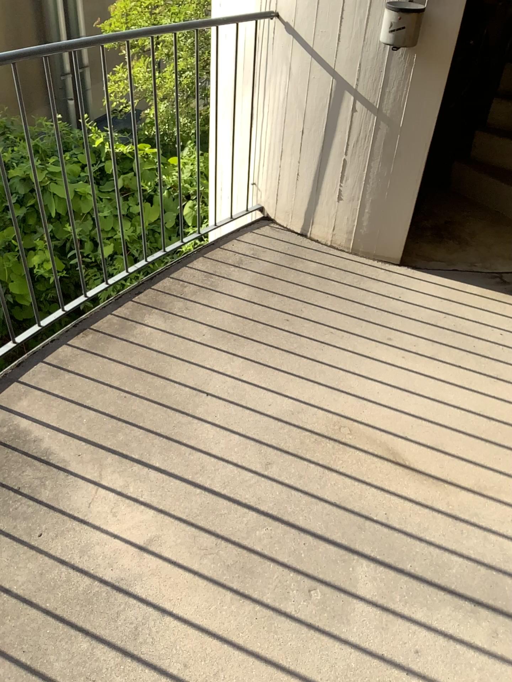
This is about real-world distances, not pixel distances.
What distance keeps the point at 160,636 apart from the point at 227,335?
1.24m

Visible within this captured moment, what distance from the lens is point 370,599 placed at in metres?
1.51

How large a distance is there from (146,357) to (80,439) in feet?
1.54

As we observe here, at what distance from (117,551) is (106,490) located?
0.21 metres

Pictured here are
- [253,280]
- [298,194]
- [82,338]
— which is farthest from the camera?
[298,194]

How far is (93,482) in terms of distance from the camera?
174cm

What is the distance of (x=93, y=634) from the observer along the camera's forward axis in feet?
4.54

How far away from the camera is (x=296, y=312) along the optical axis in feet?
8.36

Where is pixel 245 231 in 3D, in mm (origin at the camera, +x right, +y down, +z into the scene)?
(-64, -585, 3109)

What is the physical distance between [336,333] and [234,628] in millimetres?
1327

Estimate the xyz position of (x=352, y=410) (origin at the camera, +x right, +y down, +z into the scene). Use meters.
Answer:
(0.35, 0.26, 2.08)

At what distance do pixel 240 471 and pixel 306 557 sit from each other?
1.15 feet

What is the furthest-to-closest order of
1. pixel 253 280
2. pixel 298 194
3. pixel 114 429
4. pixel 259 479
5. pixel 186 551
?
pixel 298 194
pixel 253 280
pixel 114 429
pixel 259 479
pixel 186 551

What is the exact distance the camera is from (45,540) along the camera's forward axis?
5.16 feet

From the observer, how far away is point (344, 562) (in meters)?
1.59

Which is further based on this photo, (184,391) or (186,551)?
(184,391)

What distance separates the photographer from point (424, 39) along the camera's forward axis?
2354 millimetres

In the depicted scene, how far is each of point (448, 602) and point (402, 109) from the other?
78.8 inches

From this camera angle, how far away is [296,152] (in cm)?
293

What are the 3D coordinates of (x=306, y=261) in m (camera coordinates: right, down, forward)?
(0.25, -0.40, 2.91)

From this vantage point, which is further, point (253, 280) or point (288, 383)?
point (253, 280)

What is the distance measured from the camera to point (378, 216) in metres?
2.85

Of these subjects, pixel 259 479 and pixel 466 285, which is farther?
pixel 466 285
